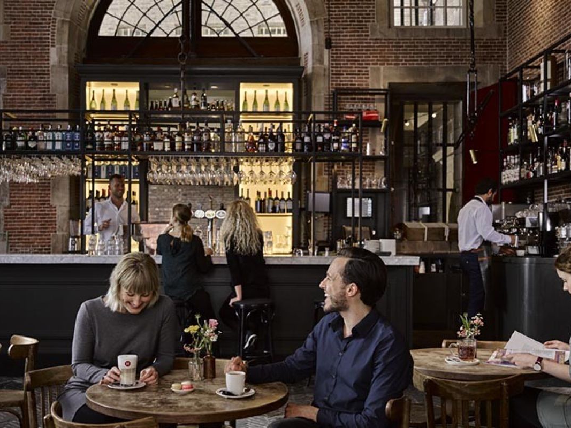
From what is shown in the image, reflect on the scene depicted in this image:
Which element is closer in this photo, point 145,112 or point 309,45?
point 145,112

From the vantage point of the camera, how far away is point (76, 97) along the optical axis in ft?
37.4

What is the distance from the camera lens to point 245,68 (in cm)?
1102

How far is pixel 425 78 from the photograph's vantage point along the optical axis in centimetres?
1140

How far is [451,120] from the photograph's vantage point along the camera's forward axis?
42.1ft

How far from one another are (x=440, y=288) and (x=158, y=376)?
7.63 metres

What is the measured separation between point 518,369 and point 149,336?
184cm

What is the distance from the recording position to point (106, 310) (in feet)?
12.8

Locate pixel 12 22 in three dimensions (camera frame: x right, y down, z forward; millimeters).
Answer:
(-3853, -2710, 11231)

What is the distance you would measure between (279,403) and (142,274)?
1026mm

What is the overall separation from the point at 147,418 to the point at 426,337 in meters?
8.00

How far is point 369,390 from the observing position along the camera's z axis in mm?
3208

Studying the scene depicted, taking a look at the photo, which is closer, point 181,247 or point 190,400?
point 190,400

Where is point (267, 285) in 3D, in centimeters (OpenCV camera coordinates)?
(-17, 65, 732)

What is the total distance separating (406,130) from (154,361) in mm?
9778

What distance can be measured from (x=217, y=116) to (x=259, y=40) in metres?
1.49

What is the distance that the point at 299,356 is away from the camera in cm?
353

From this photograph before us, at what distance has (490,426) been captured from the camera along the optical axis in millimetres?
3353

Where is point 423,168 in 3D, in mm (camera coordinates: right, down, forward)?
(2229, -743, 13183)

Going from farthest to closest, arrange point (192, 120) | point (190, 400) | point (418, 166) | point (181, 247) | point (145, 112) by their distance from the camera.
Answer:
point (418, 166) > point (192, 120) > point (145, 112) > point (181, 247) > point (190, 400)

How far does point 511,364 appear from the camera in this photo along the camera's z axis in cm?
417

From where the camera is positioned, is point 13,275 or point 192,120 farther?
point 192,120

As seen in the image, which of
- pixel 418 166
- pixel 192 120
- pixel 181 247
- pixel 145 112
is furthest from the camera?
pixel 418 166
